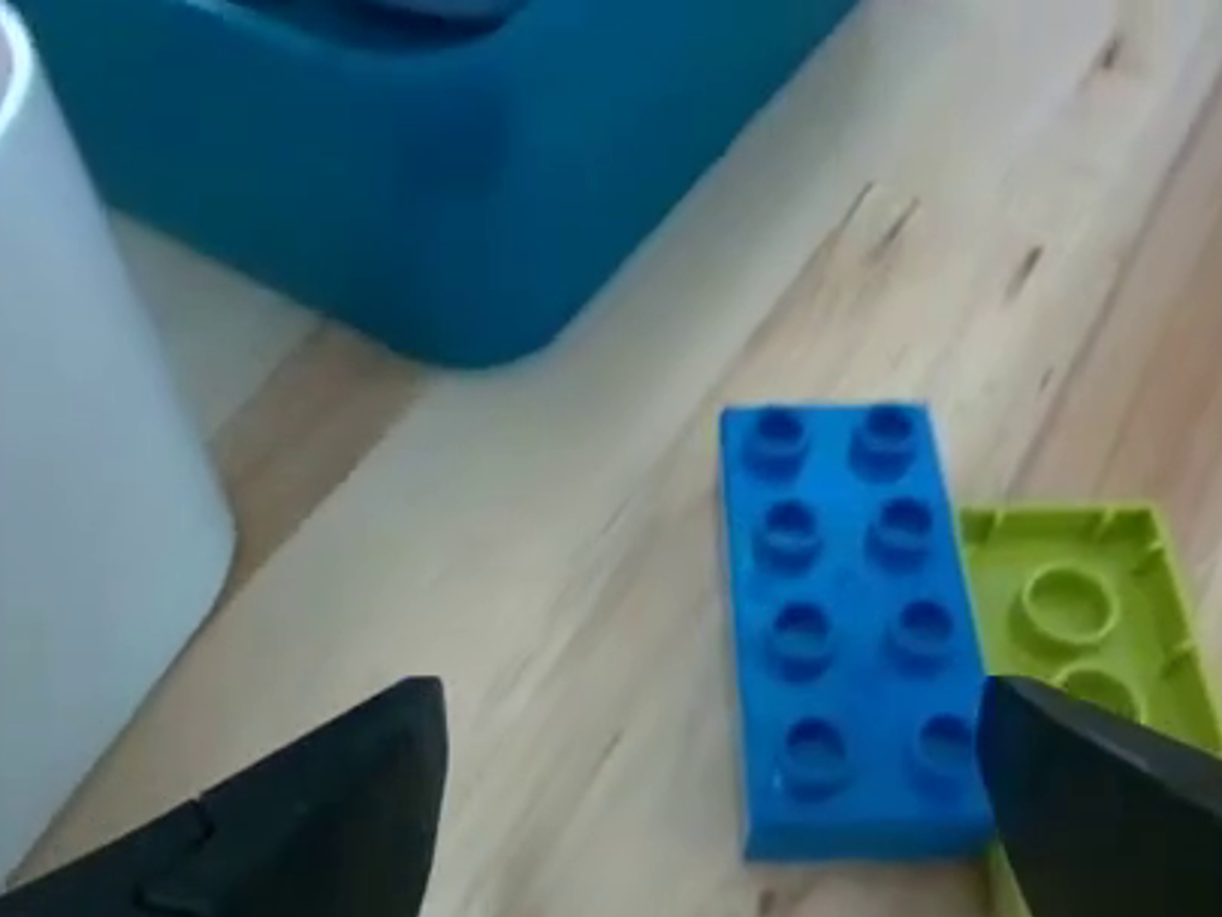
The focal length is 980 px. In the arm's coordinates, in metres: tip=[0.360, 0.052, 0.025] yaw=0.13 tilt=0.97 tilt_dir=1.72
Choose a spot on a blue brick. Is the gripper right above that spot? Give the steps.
Blue brick: pixel (858, 653)
Where the gripper would land: (720, 823)
Offset right in the image ≈ 0.018 m
Offset up in the image ≈ 0.016 m
Image right, in the arm's axes = (cos(yaw), sin(yaw)) = (cos(0.13), sin(0.13)) = (0.992, 0.130)
Image up, in the arm's axes = (-sin(yaw), cos(yaw)) = (-0.130, 0.992)
Move = offset right × image right + offset up × image up = 0.018 × (0.992, 0.130) + 0.016 × (-0.130, 0.992) = (0.016, 0.018) m
New position = tip + move = (0.360, 0.052) + (0.016, 0.018) = (0.376, 0.070) m
Length of the move = √(0.016² + 0.018²) = 0.024 m
Lined up (within 0.02 m)? 0.024 ≥ 0.02, so no
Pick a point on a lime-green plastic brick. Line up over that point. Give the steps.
Lime-green plastic brick: pixel (1078, 598)
Where the gripper would land: (720, 823)
Offset right in the image ≈ 0.052 m
Offset up in the image ≈ 0.028 m
Image right, in the arm's axes = (cos(yaw), sin(yaw)) = (cos(0.13), sin(0.13)) = (0.992, 0.130)
Image up, in the arm's axes = (-sin(yaw), cos(yaw)) = (-0.130, 0.992)
Move = offset right × image right + offset up × image up = 0.052 × (0.992, 0.130) + 0.028 × (-0.130, 0.992) = (0.048, 0.035) m
New position = tip + move = (0.360, 0.052) + (0.048, 0.035) = (0.408, 0.087) m
Length of the move = √(0.048² + 0.035²) = 0.059 m
Lined up already (within 0.02 m)? 0.059 ≥ 0.02, so no
